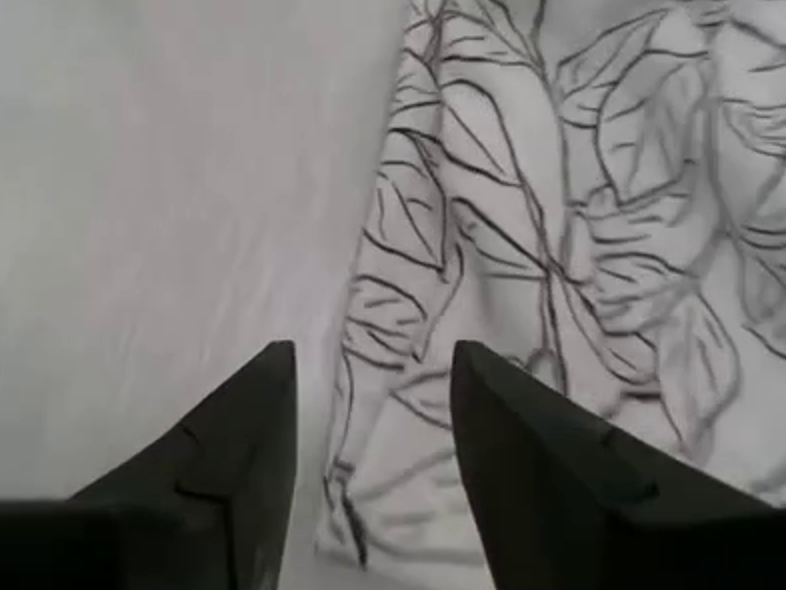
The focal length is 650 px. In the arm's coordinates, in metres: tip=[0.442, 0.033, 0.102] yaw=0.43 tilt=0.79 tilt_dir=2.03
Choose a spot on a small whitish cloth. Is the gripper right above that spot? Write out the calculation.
Small whitish cloth: pixel (657, 219)
Spot straight below the gripper: (357, 448)
Offset right in the picture: about 0.095 m
Offset up in the picture: about 0.068 m
Picture right, in the arm's axes = (cos(yaw), sin(yaw)) = (cos(0.43), sin(0.43)) = (0.909, 0.417)
Picture up, in the arm's axes = (-sin(yaw), cos(yaw)) = (-0.417, 0.909)
Move = offset right * picture right + offset up * picture up = 0.095 * (0.909, 0.417) + 0.068 * (-0.417, 0.909) = (0.058, 0.101) m
Goal = tip + move = (0.442, 0.033) + (0.058, 0.101) = (0.500, 0.134) m
Length of the move = sqrt(0.058^2 + 0.101^2) = 0.116 m
Lined up (within 0.02 m)? 0.116 >= 0.02, so no
